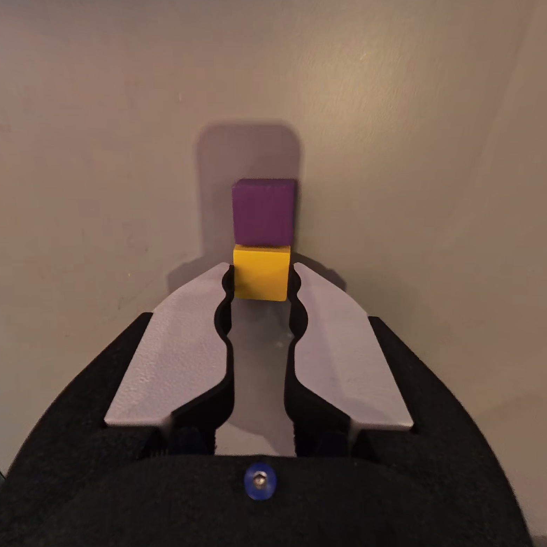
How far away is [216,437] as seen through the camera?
0.726 ft

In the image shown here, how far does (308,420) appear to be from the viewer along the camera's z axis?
0.07 metres

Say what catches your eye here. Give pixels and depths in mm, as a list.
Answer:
- yellow cube (260, 275): 126 mm

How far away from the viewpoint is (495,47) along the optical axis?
11.0 cm

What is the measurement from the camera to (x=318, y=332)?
87mm

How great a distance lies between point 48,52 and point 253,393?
210mm

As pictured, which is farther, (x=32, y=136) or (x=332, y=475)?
(x=32, y=136)

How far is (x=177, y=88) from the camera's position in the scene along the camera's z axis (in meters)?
0.12

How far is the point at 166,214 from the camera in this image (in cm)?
14.6

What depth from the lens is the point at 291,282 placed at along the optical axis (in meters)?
0.12

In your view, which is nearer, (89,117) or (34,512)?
(34,512)

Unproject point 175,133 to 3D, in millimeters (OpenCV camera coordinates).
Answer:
(-45, -63, 129)

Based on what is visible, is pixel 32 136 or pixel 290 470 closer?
pixel 290 470

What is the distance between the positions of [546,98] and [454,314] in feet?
0.33

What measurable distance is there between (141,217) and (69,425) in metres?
0.11

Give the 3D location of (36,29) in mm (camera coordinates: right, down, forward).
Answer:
(-97, -100, 116)

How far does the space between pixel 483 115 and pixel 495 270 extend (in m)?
0.07

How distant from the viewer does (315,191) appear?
0.446 ft
